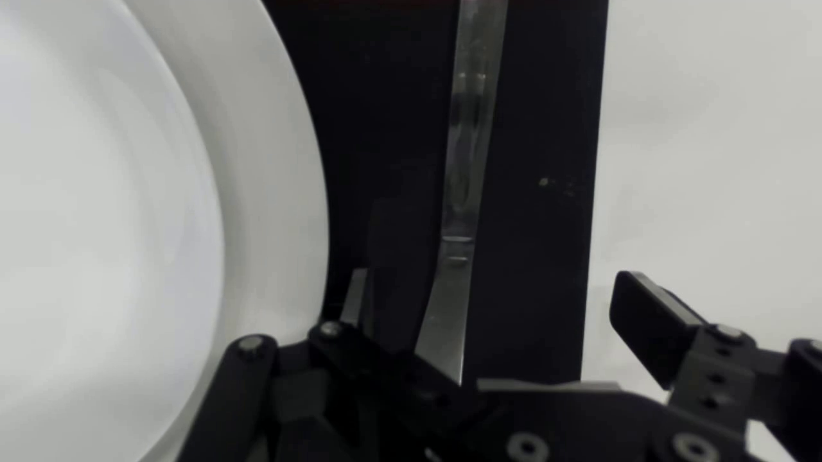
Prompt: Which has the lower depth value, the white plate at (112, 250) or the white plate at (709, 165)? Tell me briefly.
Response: The closer one is the white plate at (112, 250).

